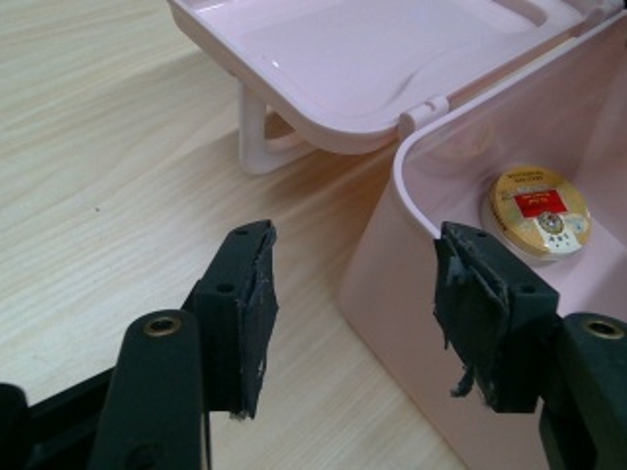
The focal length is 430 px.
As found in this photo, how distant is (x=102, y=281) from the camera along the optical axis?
0.24 metres

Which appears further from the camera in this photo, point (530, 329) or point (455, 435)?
point (455, 435)

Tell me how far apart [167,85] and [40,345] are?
7.72 inches

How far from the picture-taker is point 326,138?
0.572 feet

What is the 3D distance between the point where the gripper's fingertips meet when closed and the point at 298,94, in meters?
0.10

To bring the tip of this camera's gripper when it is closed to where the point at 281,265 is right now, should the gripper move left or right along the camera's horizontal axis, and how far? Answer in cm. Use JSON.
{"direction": "left", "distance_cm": 3.2}

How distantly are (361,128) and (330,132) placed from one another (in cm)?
1.3

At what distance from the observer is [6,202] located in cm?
25.3

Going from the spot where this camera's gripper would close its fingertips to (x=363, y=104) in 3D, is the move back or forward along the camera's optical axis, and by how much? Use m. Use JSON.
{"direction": "forward", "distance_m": 0.087}

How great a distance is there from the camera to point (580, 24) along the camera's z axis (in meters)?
0.24

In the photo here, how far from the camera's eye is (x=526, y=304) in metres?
0.07

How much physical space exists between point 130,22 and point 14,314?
0.24m

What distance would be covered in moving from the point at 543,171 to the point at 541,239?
2.18 inches

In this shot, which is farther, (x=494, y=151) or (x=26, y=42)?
(x=26, y=42)

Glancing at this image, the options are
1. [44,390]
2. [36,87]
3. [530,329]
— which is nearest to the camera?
[530,329]

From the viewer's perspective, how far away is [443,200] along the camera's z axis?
0.942 ft

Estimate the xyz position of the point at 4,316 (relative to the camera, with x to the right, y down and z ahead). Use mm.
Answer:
(-162, 43, 224)

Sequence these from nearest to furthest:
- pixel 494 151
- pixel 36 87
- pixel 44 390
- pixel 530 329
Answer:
pixel 530 329 → pixel 44 390 → pixel 494 151 → pixel 36 87

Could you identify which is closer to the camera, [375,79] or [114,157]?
[375,79]

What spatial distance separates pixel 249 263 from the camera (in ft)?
0.28

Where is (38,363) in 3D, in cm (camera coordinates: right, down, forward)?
(-14.0, 6.5, 21.6)

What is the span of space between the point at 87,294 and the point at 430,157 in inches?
7.72

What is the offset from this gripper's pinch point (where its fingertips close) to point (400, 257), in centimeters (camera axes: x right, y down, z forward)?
(2.2, 0.2, 5.5)

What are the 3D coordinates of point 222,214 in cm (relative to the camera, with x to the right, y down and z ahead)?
(-5.8, -1.3, 27.2)

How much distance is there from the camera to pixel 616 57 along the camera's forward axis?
0.796 feet

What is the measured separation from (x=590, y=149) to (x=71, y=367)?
345 millimetres

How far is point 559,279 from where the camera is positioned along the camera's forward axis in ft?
0.92
